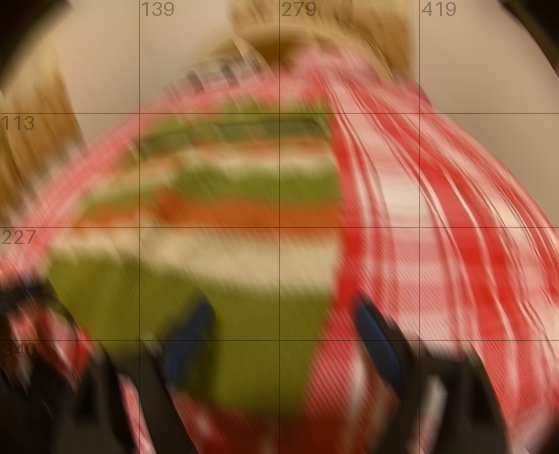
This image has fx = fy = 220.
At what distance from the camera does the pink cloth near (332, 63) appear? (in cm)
98.7 cm
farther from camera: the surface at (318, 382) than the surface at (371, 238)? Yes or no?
No
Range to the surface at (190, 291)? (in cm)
13.1 cm
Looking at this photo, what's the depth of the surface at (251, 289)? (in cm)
13.1 cm
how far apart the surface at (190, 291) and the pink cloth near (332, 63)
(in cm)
148.9 cm
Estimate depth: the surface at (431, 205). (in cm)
16.2 cm
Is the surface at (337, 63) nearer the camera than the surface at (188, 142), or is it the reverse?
The surface at (188, 142)
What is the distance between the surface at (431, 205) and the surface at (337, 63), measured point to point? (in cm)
138.1 cm
